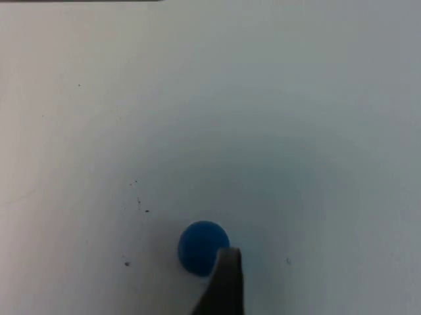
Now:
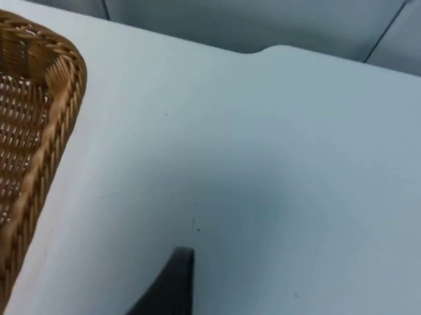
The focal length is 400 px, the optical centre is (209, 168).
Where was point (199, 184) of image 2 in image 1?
[135, 156]
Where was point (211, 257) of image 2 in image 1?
[169, 239]
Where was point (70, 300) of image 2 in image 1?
out of view
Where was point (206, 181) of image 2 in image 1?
[143, 150]
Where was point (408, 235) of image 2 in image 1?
[399, 151]
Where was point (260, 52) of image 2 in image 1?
out of view
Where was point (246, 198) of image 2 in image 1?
[196, 158]
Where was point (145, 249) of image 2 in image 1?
[82, 250]
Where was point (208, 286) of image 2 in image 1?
[173, 275]
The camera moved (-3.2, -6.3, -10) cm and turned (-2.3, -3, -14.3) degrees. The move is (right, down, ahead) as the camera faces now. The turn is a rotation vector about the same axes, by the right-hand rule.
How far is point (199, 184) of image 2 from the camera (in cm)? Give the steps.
Same point in image 1: (135, 156)
Lens distortion: small
Without the rotation = (135, 156) rotated by (2.3, 3, 14.3) degrees = (163, 125)
Parallax in y = 125 - 184 = -59 px
Pixels from centre = 125 - 168 = -43 px
Depth = (focal length * move down - pixels from centre * move ahead) / parallax = (400 * (-6.3) - (-43) * (-10)) / (-59) = (-2520 - 430) / (-59) = -2950 / (-59) = 50.0 cm
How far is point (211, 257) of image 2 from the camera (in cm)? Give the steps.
Same point in image 1: (169, 239)
Lens distortion: small
Without the rotation = (169, 239) rotated by (2.3, 3, 14.3) degrees = (176, 213)
Parallax in y = 213 - 257 = -44 px
Pixels from centre = 213 - 168 = 45 px
Depth = (focal length * move down - pixels from centre * move ahead) / parallax = (400 * (-6.3) - 45 * (-10)) / (-44) = (-2520 - (-450)) / (-44) = -2070 / (-44) = 47.0 cm
